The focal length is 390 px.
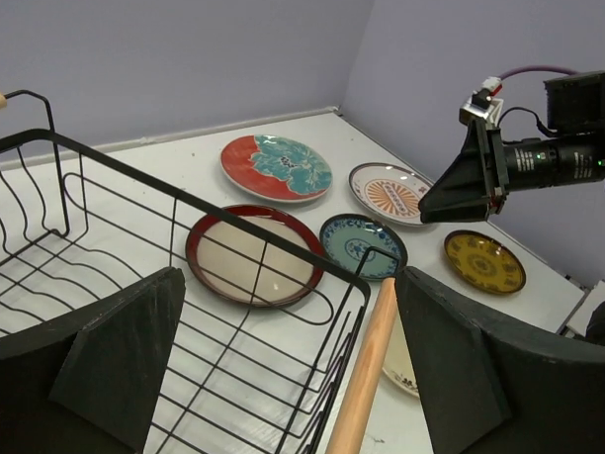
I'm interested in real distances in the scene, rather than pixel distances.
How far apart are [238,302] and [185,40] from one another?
1.559 ft

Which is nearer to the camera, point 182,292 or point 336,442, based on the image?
point 182,292

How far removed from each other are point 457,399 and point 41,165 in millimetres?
709

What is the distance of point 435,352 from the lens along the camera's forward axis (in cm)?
10.4

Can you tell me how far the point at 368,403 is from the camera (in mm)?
244

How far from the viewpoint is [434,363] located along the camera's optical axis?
0.105 m

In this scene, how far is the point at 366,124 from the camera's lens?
102.9cm

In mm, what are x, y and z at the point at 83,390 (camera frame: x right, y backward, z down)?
(-47, -81, 35)

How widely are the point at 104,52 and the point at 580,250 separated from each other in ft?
3.002

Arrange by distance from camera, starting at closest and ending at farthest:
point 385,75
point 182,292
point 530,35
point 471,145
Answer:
point 182,292
point 471,145
point 530,35
point 385,75

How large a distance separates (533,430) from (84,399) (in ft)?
0.285

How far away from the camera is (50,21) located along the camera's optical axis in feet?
1.750

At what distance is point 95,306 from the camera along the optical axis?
100 mm

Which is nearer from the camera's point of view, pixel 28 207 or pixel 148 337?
pixel 148 337

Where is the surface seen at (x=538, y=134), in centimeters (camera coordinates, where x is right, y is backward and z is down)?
(45.0, -73.0, -17.7)

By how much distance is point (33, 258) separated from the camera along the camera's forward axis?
48.5 centimetres

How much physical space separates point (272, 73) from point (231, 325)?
23.38 inches

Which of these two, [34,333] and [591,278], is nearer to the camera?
[34,333]

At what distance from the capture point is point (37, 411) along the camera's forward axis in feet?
0.222

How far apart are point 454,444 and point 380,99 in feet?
3.186

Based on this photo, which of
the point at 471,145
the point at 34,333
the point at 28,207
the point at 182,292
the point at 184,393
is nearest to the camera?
the point at 34,333

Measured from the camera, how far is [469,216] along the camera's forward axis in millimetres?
468

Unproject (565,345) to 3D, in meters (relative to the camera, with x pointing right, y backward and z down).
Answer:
(0.048, -0.069, 0.022)
